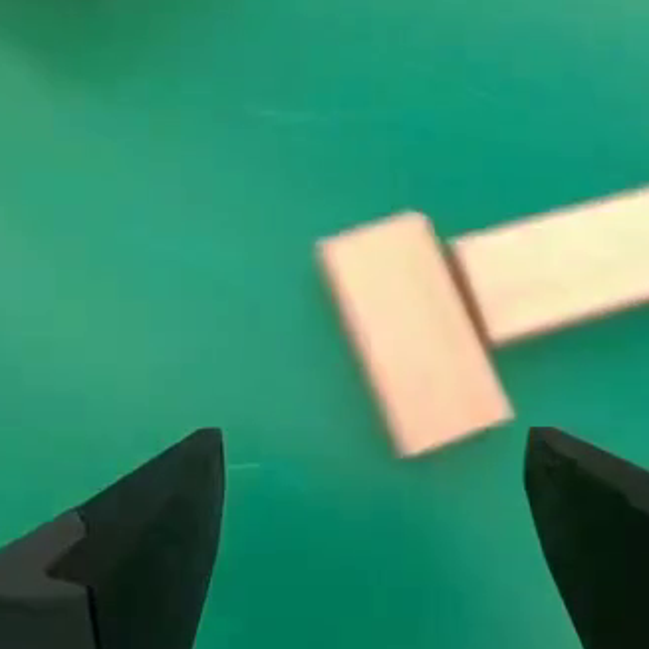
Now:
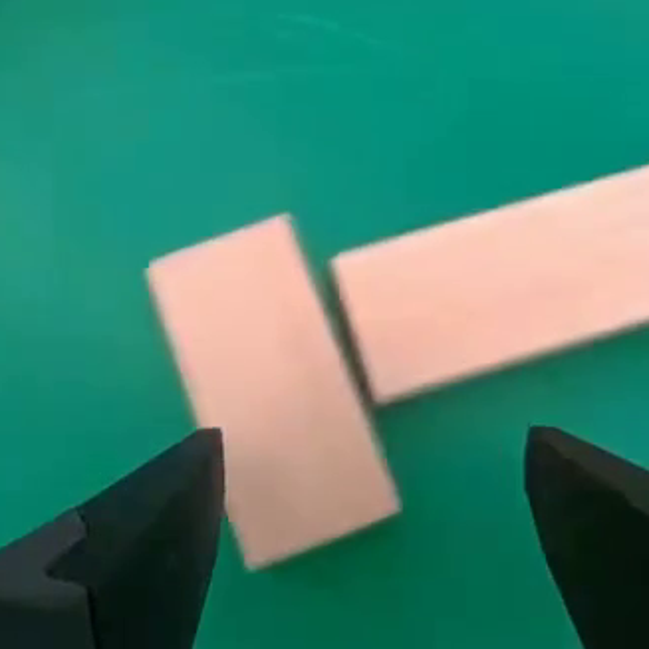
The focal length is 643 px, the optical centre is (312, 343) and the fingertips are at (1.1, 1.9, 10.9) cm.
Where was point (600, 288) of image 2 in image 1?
[638, 269]
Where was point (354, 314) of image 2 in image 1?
[472, 282]
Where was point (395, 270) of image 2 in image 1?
[501, 254]
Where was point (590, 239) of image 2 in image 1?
[630, 235]
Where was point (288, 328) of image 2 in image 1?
[426, 290]
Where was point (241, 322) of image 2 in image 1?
[396, 283]
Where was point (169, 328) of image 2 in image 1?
[341, 287]
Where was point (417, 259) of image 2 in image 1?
[515, 246]
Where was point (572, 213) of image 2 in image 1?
[617, 217]
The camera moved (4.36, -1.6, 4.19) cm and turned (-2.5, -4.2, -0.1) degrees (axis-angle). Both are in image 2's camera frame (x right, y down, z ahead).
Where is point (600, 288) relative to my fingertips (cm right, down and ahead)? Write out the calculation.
In image 1: (638, 269)
Lens distortion: small
With the camera's turn undone = (638, 269) rotated by (2.5, 4.2, 0.1) degrees = (702, 237)
Parallax in x = 702 - 600 = 102 px
Pixels from centre = 702 - 312 = 390 px
Depth = (focal length · move right - pixels from centre · move ahead) / parallax = (643 · 4.36 - 390 · 4.19) / 102 = (2803.48 - 1634.1) / 102 = 1169.38 / 102 = 11.5 cm
Right of the camera = (x - centre x) · depth / focal length = (600 - 312) · 11.5 / 643 = 5.2 cm
Down from the camera = (y - centre y) · depth / focal length = (288 - 343) · 11.5 / 643 = -1.0 cm
Offset = (right, down, depth) - fingertips = (5.2, -1.0, 11.5) - (1.1, 1.9, 10.9) = (4.1, -2.9, 0.6) cm
Is that point where the fingertips would close? no
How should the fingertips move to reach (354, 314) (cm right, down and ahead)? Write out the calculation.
In image 1: (472, 282)
Lens distortion: small
With the camera's turn undone = (472, 282) rotated by (2.5, 4.2, 0.1) degrees = (524, 252)
Parallax in x = 524 - 354 = 170 px
Pixels from centre = 524 - 312 = 212 px
Depth = (focal length · move right - pixels from centre · move ahead) / parallax = (643 · 4.36 - 212 · 4.19) / 170 = (2803.48 - 888.28) / 170 = 1915.2 / 170 = 11.3 cm
Right of the camera = (x - centre x) · depth / focal length = (354 - 312) · 11.3 / 643 = 0.7 cm
Down from the camera = (y - centre y) · depth / focal length = (314 - 343) · 11.3 / 643 = -0.5 cm
Offset = (right, down, depth) - fingertips = (0.7, -0.5, 11.3) - (1.1, 1.9, 10.9) = (-0.4, -2.4, 0.4) cm
Is that point where the fingertips would close? no
